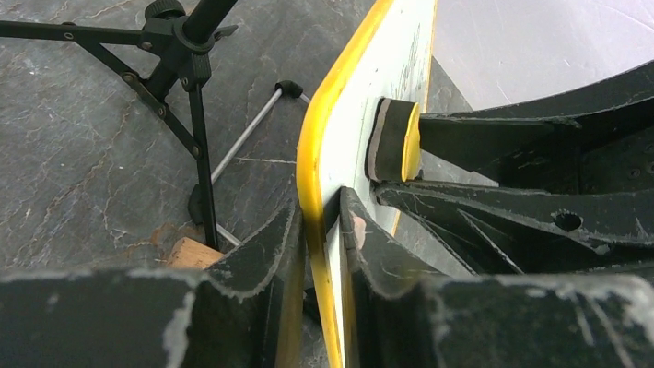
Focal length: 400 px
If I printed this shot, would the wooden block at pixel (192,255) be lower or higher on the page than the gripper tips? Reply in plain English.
The wooden block at pixel (192,255) is lower in the shot.
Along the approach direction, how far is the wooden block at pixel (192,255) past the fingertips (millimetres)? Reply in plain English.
For the fingertips to be even with the wooden block at pixel (192,255), the arm must advance 15 millimeters.
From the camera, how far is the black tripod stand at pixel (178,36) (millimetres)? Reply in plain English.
The black tripod stand at pixel (178,36) has a depth from the camera of 205 millimeters.
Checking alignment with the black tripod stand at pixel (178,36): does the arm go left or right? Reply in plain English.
To bring the tool in line with the black tripod stand at pixel (178,36), nudge it left.
